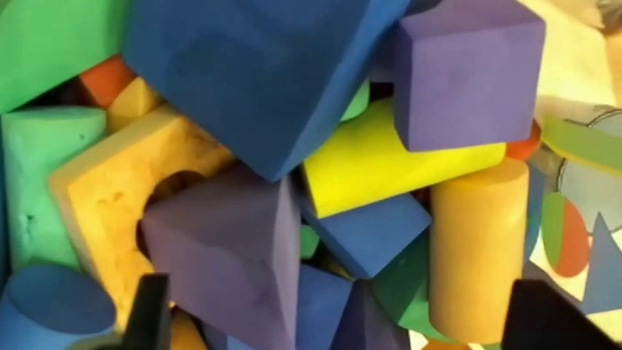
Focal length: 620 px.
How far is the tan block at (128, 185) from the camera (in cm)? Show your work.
Physical span: about 6.0 cm
Edge pixels: (81, 256), (176, 114)
Span in the image = sqrt((176 - 81)^2 + (256 - 114)^2) = 171 px
Distance = focal length * physical span / span in the image = 620 * 6.0 / 171 = 21.8 cm
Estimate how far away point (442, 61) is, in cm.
17.3
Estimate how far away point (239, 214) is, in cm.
20.2
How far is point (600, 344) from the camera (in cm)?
12.5
